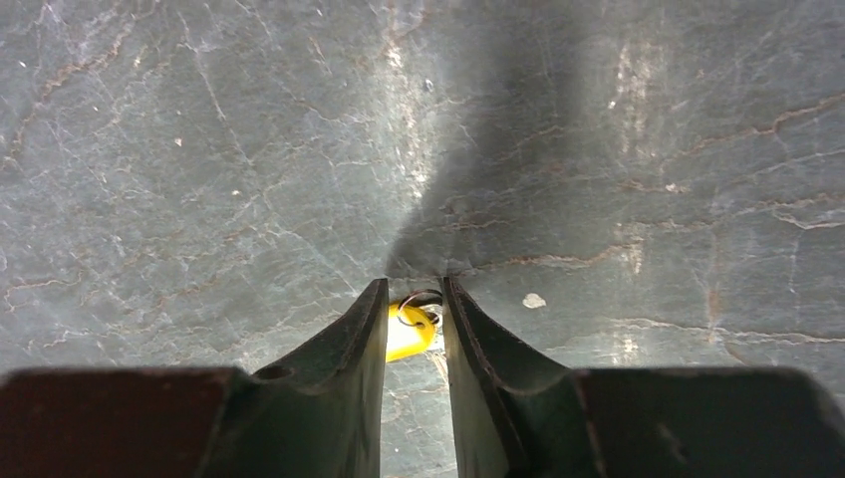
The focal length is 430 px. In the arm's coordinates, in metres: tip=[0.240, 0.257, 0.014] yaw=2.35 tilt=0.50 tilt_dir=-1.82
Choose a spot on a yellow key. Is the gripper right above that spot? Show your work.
Yellow key: pixel (404, 334)
Going straight down, the gripper lands at: (419, 282)
Error right in the picture: about -0.006 m
Error up in the picture: about -0.023 m
Picture right, in the arm's axes = (cos(yaw), sin(yaw)) = (cos(2.35), sin(2.35)) = (-0.703, 0.711)
Picture up, in the arm's axes = (-sin(yaw), cos(yaw)) = (-0.711, -0.703)
Move = error right * picture right + error up * picture up = -0.006 * (-0.703, 0.711) + (-0.023) * (-0.711, -0.703) = (0.021, 0.012) m
New position = tip + move = (0.240, 0.257) + (0.021, 0.012) = (0.261, 0.269) m
Distance to move = sqrt(0.021^2 + 0.012^2) = 0.024 m
Lined up (within 0.02 m)? 0.024 >= 0.02, so no
